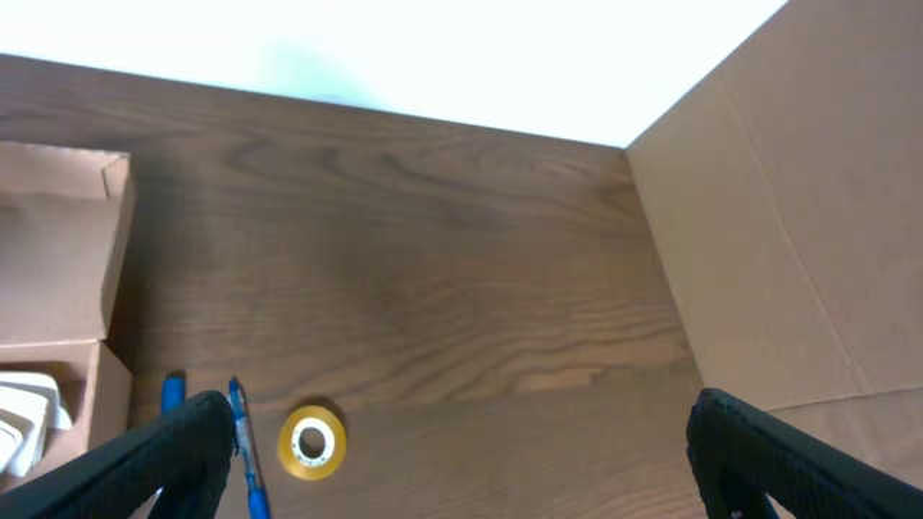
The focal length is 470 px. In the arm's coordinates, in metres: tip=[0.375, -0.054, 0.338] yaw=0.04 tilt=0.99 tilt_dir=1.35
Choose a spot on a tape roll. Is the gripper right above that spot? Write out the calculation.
Tape roll: at (309, 466)
Where the gripper would land: (300, 496)
Offset right in the picture ≈ 0.002 m
Offset up in the picture ≈ 0.021 m
Picture right, in the arm's axes = (cos(yaw), sin(yaw)) = (cos(0.04), sin(0.04)) = (0.999, 0.040)
Picture up, in the arm's axes = (-sin(yaw), cos(yaw)) = (-0.040, 0.999)
Move = offset right * picture right + offset up * picture up = 0.002 * (0.999, 0.040) + 0.021 * (-0.040, 0.999) = (0.001, 0.021) m
Target = tip + move = (0.375, -0.054) + (0.001, 0.021) = (0.376, -0.033) m
Length of the move = sqrt(0.001^2 + 0.021^2) = 0.021 m
Lined up (within 0.02 m)? 0.021 >= 0.02, so no
